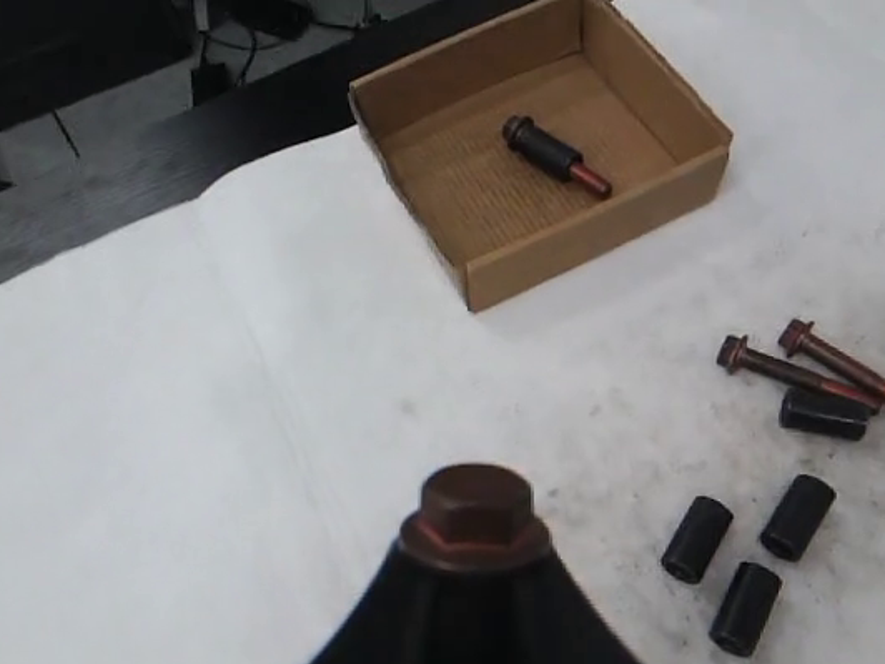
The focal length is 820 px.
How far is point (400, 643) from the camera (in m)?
0.085
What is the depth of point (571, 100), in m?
0.497
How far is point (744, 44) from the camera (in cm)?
50.7
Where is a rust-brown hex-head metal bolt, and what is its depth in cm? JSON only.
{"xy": [476, 505], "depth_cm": 10.7}
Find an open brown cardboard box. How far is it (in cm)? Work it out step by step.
Position in the image: (606, 227)
Edge pixels: (404, 202), (677, 73)
Span in pixels = √((677 − 404)² + (202 − 73)²) = 302 px
True span ≈ 16.5 cm
Distance = focal length × true span ÷ span in pixels = 820 × 16.5 ÷ 302 = 44.8 cm
